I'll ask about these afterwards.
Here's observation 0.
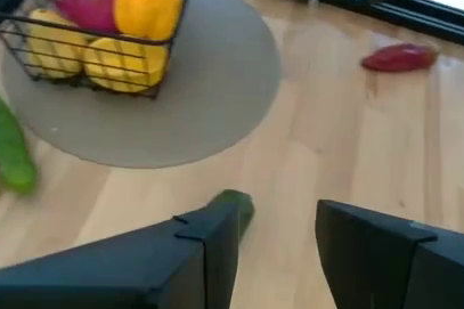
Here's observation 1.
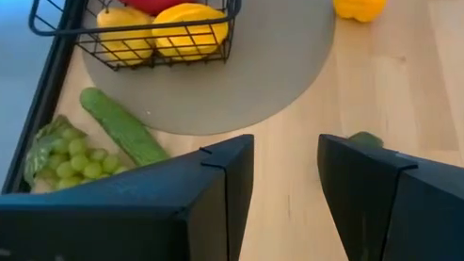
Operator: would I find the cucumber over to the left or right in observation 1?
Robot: Left.
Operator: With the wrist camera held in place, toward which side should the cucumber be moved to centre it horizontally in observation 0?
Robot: Right.
